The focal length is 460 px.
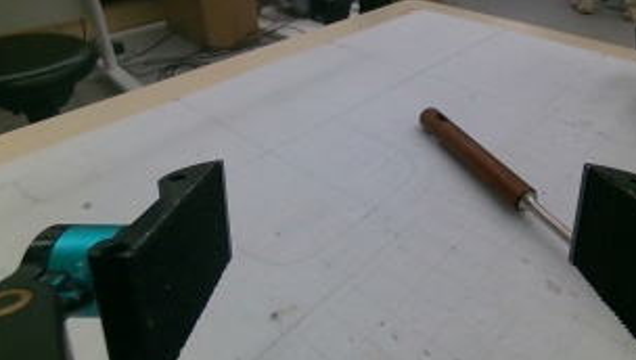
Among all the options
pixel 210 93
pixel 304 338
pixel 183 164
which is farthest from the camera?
pixel 210 93

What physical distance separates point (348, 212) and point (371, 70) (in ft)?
0.749

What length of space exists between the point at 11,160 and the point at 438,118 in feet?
1.051

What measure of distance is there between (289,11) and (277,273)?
2.559 m

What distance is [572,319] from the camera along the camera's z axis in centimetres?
21.7

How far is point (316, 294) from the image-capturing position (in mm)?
238

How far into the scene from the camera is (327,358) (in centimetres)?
20.8

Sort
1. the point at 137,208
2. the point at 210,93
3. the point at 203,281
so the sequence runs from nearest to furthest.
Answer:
the point at 203,281 → the point at 137,208 → the point at 210,93

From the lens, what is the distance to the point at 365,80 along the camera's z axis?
1.476 ft

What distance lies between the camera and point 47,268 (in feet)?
0.265

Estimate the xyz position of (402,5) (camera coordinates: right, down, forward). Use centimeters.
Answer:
(14.1, -29.0, 73.6)

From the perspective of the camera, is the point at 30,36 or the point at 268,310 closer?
the point at 268,310

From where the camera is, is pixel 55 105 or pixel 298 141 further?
pixel 55 105

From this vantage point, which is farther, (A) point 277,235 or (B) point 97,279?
(A) point 277,235

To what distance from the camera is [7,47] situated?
1.125 m

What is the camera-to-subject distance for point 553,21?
8.954 feet

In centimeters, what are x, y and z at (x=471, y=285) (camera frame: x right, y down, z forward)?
(8.2, 5.6, 23.7)

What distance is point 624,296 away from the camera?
81 mm

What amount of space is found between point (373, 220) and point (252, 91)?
0.690 ft

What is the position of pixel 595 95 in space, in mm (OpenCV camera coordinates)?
(268, -82, 414)

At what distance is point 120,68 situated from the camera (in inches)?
77.23

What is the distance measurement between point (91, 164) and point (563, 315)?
1.052 feet

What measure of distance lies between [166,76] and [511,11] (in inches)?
88.69
